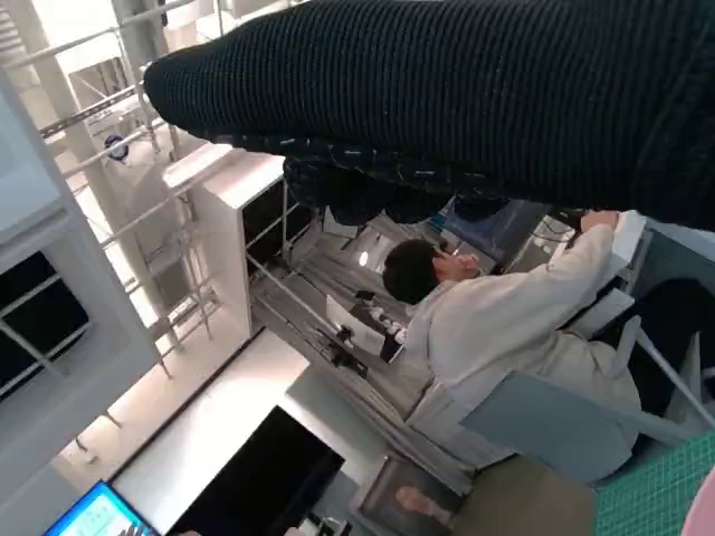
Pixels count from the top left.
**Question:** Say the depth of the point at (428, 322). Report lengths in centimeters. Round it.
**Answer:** Approximately 117 centimeters

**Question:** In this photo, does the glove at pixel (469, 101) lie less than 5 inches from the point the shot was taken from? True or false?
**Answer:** True

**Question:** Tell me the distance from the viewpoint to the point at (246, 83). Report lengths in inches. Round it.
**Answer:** Approximately 3 inches

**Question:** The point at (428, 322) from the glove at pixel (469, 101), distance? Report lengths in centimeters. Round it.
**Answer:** Approximately 113 centimeters

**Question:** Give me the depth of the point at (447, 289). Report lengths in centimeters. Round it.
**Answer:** Approximately 117 centimeters

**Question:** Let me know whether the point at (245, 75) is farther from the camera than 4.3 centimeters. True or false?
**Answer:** True

